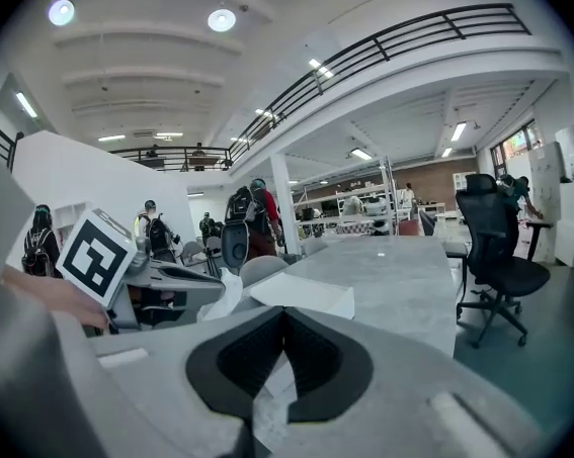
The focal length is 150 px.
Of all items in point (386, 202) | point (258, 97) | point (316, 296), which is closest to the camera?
point (316, 296)

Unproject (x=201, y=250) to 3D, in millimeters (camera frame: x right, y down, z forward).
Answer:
(-1712, 419, 2832)

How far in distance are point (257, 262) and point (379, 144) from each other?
454.9cm

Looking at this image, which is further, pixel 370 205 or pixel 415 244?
pixel 370 205

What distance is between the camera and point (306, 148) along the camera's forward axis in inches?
141.82

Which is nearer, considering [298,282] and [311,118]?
[298,282]

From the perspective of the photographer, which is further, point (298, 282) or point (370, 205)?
point (370, 205)

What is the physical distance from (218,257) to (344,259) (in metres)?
2.960

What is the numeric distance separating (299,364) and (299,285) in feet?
1.096

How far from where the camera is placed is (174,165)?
4078mm

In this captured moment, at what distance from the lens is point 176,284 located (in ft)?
0.464

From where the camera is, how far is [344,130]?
2859mm

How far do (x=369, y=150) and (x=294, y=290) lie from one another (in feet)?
15.501

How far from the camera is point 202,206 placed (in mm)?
4755

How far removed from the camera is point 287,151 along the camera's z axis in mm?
3208

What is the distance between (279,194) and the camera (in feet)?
10.532

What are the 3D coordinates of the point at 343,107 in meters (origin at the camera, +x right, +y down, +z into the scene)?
(0.863, -1.872, 1.927)

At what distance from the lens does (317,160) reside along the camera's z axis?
4568 mm

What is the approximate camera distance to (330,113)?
83.03 inches

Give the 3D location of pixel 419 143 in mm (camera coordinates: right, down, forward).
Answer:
(3710, -2455, 3182)

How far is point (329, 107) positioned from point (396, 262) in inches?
103.19

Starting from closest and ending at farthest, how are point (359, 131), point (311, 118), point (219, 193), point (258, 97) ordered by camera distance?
point (311, 118) → point (359, 131) → point (258, 97) → point (219, 193)

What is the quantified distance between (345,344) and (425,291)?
0.467 m
